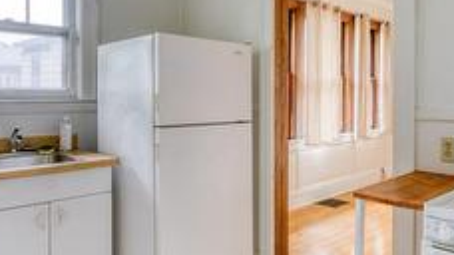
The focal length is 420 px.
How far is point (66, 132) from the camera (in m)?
2.693
